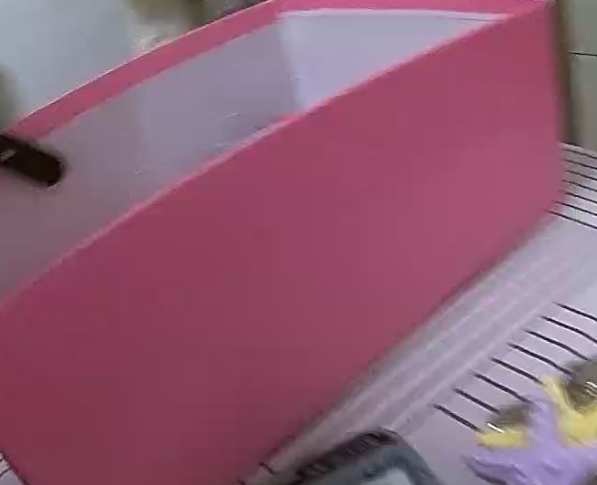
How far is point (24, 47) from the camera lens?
4.614ft

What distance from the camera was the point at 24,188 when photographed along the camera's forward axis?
0.346m

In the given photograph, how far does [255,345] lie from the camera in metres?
0.213

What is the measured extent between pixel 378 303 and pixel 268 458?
0.226 feet

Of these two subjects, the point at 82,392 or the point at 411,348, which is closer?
the point at 82,392

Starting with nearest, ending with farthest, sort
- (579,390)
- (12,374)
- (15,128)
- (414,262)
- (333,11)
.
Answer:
1. (12,374)
2. (579,390)
3. (414,262)
4. (15,128)
5. (333,11)

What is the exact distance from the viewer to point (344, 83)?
418 millimetres

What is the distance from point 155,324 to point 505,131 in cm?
16.7

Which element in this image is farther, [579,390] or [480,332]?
[480,332]

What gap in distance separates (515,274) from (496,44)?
103 mm

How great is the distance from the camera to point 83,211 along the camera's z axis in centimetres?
37.3

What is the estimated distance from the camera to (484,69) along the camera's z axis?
0.253 m

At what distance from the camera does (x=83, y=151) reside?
0.367 m

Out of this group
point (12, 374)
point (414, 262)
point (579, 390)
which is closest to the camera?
point (12, 374)

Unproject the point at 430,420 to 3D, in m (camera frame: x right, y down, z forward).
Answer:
(0.047, 0.063, 0.232)

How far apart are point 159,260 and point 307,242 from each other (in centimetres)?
5.3

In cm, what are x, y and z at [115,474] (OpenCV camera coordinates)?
(-5.7, 6.7, 19.2)

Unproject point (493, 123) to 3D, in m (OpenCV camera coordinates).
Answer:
(0.077, -0.050, 0.266)

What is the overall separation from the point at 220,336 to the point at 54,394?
5.4cm

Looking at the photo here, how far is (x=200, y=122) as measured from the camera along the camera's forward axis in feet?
1.355

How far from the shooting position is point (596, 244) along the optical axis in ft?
0.970

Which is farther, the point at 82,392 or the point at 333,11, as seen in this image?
the point at 333,11

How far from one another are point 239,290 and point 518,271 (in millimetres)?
146
